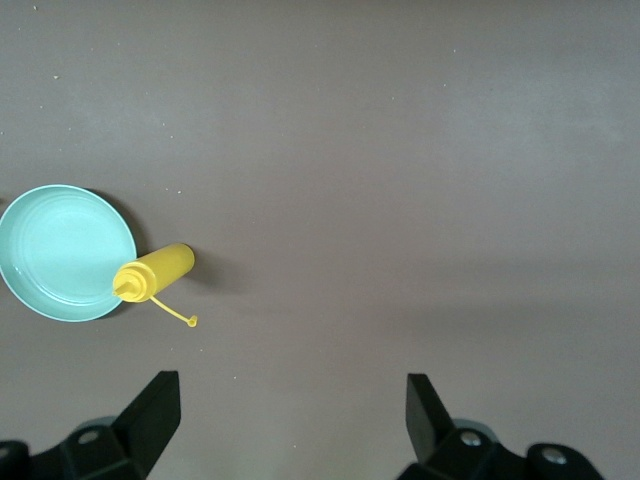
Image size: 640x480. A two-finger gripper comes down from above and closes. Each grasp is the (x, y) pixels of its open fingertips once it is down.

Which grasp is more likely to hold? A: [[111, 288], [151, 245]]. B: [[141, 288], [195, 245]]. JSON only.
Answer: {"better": "A", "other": "finger_hits_object"}

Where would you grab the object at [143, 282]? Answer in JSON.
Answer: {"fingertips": [[141, 310], [153, 246]]}

